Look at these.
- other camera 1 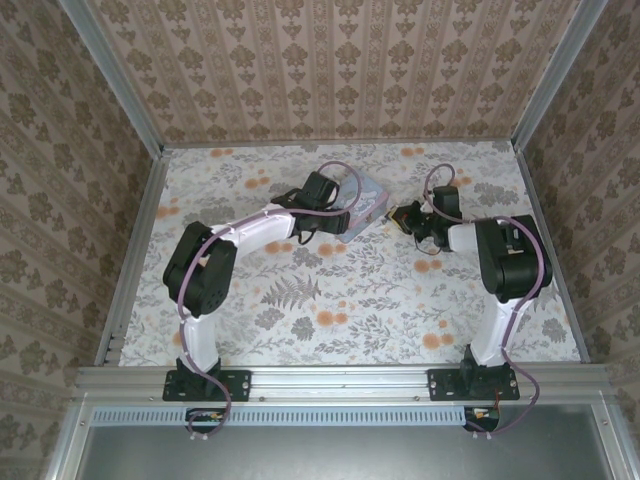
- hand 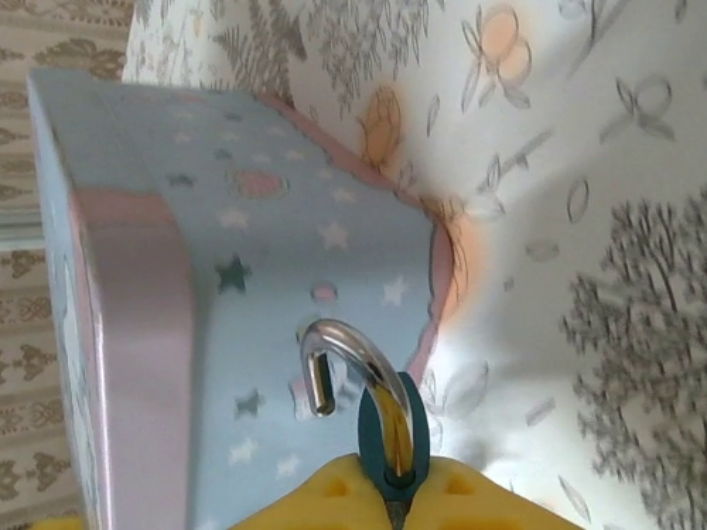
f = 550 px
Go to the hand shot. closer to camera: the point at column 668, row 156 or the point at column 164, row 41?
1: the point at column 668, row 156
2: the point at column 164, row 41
1
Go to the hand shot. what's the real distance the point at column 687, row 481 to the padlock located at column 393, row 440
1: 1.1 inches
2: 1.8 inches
2
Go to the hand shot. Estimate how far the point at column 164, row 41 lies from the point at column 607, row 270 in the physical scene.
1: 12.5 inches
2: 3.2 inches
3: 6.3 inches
1
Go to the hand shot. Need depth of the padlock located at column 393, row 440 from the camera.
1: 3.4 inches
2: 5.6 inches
1
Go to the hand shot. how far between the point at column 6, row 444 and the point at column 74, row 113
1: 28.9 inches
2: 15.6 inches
1
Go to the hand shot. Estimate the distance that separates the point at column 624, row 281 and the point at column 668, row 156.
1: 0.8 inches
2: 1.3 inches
1
